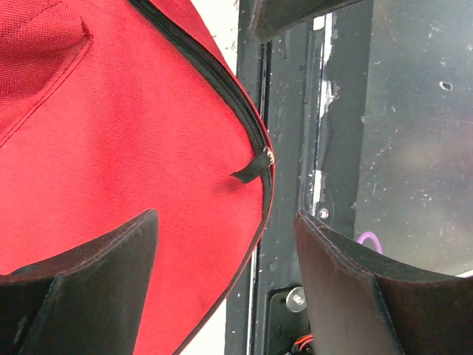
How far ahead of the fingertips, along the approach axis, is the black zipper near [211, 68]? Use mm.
108mm
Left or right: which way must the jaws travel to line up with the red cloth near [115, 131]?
Left
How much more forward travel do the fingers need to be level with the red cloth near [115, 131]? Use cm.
7.0cm
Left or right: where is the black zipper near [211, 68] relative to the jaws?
Left
